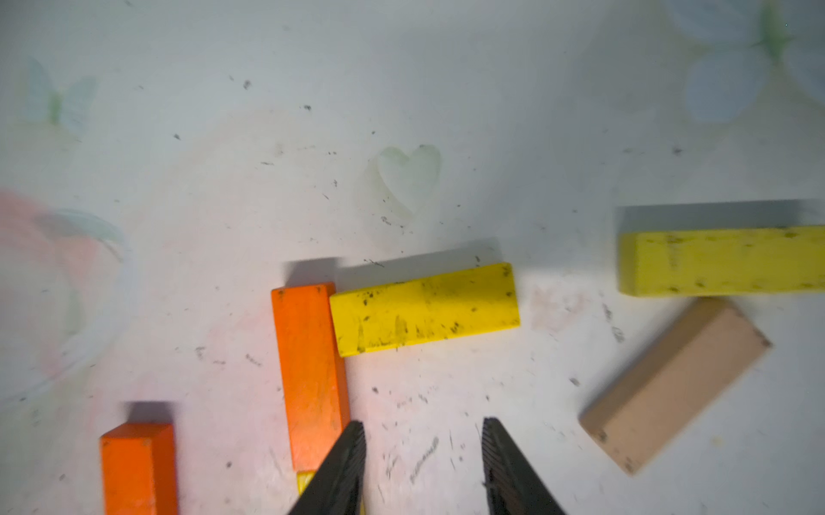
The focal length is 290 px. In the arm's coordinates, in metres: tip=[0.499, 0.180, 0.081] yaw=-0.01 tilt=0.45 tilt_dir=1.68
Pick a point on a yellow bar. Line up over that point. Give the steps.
Yellow bar: pixel (424, 310)
Where the gripper would land: (424, 366)
Offset right in the picture ~ 0.000 m
Offset up in the picture ~ 0.030 m
Picture right, in the arm's axes = (cos(yaw), sin(yaw)) = (cos(-0.01), sin(-0.01)) = (1.000, -0.010)
Picture up, in the arm's axes = (-sin(yaw), cos(yaw)) = (0.010, 1.000)
Move = offset right * picture right + offset up * picture up = 0.000 * (1.000, -0.010) + 0.030 * (0.010, 1.000) = (0.000, 0.030) m
New position = tip + move = (0.499, 0.180) + (0.000, 0.030) = (0.499, 0.210) m
Length of the move = sqrt(0.000**2 + 0.030**2) = 0.030 m
Lined up before the move (within 0.02 m)? 0.030 >= 0.02, so no
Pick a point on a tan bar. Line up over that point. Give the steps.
Tan bar: pixel (673, 383)
Where the gripper would land: (424, 366)
Offset right in the picture ~ 0.120 m
Offset up in the picture ~ -0.002 m
Picture right, in the arm's axes = (cos(yaw), sin(yaw)) = (cos(-0.01), sin(-0.01)) = (1.000, -0.010)
Picture up, in the arm's axes = (-sin(yaw), cos(yaw)) = (0.010, 1.000)
Move = offset right * picture right + offset up * picture up = 0.120 * (1.000, -0.010) + (-0.002) * (0.010, 1.000) = (0.120, -0.003) m
New position = tip + move = (0.499, 0.180) + (0.120, -0.003) = (0.619, 0.177) m
Length of the move = sqrt(0.120**2 + (-0.003)**2) = 0.120 m
Lined up before the move (within 0.02 m)? 0.120 >= 0.02, so no
